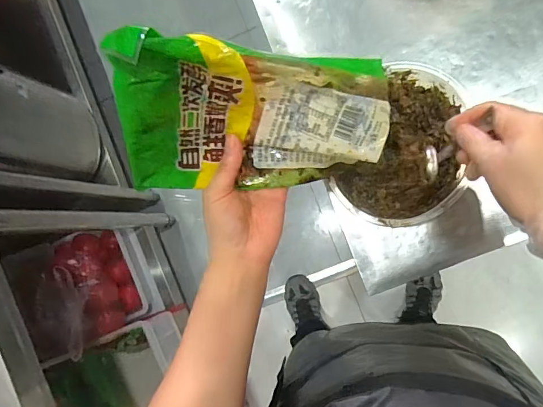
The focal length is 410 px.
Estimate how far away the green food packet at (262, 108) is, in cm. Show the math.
Opposite edges: (116, 106), (390, 106)
Real size ≈ 21.2 cm
Size in pixels = 390 − 116 = 274 px
Distance = focal length × real size / size in pixels = 410 × 21.2 / 274 = 31.7 cm
